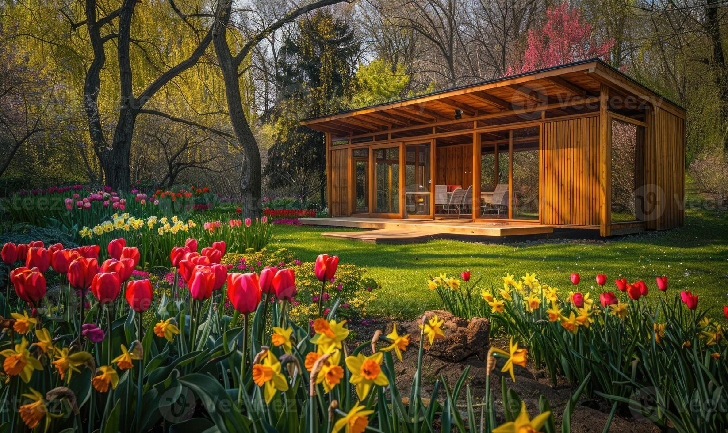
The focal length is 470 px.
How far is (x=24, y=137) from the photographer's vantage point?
332 inches

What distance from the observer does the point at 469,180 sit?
1510 centimetres

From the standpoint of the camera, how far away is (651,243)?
27.1 feet

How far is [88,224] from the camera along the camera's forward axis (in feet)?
19.2

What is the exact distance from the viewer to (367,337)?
9.66 ft

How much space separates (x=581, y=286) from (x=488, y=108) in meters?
6.69

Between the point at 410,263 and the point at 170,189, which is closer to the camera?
the point at 410,263

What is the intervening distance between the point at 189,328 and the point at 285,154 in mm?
16761

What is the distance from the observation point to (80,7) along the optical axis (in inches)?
466

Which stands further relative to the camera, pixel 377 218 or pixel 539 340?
pixel 377 218

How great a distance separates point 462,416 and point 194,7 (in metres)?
12.9

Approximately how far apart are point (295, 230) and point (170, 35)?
6.30 meters

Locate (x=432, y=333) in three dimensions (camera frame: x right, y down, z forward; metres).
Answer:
(0.17, 0.30, 1.19)

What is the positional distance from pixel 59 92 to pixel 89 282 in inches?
463

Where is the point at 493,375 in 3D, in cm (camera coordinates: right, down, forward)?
(58, 71, 210)

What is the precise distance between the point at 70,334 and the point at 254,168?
8.34m

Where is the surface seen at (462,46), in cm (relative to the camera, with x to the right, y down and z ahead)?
(419, -723, 2005)

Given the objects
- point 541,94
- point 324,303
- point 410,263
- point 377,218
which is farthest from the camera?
point 377,218

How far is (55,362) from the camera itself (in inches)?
40.4

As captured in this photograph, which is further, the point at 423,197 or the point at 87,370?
the point at 423,197

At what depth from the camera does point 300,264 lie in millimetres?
4445

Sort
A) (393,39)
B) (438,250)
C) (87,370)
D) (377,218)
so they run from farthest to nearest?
1. (393,39)
2. (377,218)
3. (438,250)
4. (87,370)

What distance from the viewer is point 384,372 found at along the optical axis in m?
1.32
